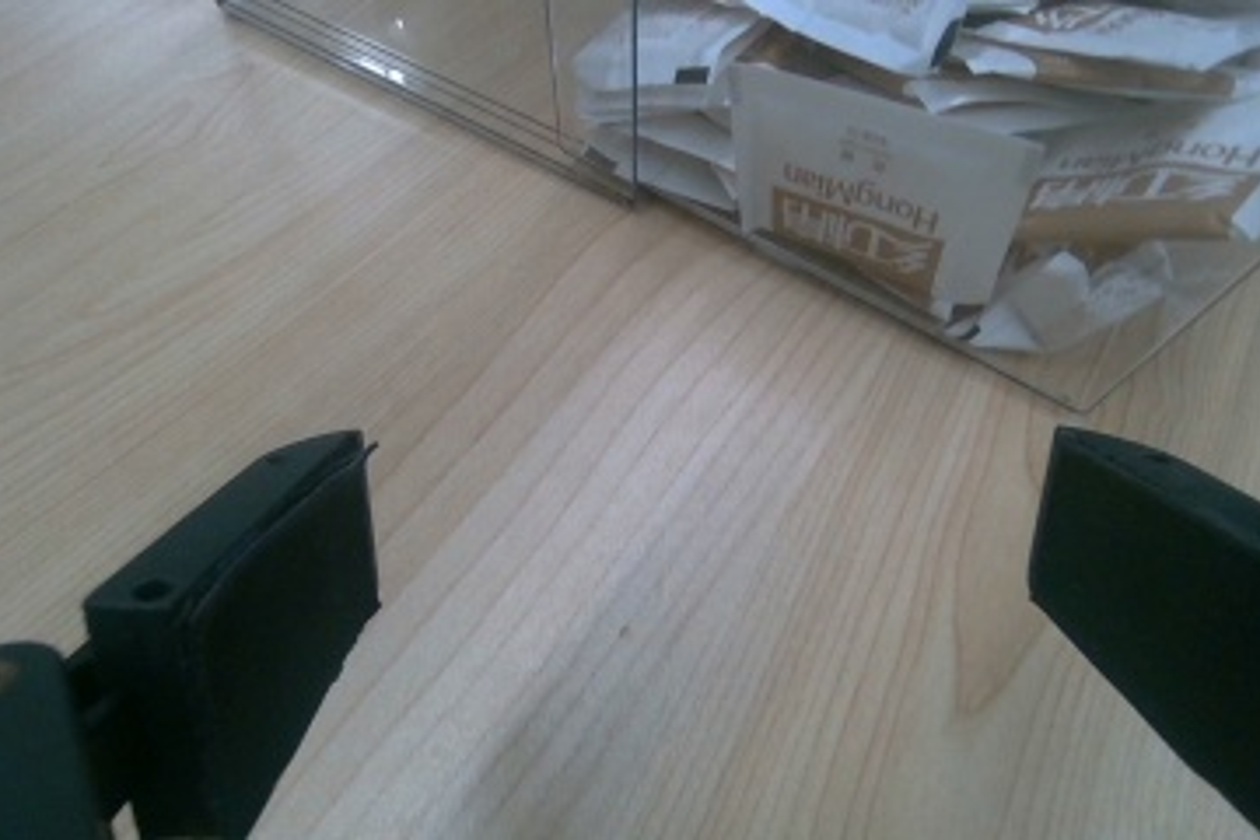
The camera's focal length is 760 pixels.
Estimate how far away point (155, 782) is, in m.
0.062
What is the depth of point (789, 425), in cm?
18.3
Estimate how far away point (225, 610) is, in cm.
6.4
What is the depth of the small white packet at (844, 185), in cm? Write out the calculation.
True span ≈ 6.4 cm
Edges: (741, 155), (1009, 234)
Apparent span = √((1009 − 741)² + (234 − 155)²) = 279 px
Depth = focal length × true span / apparent span = 760 × 6.4 / 279 = 17.4 cm
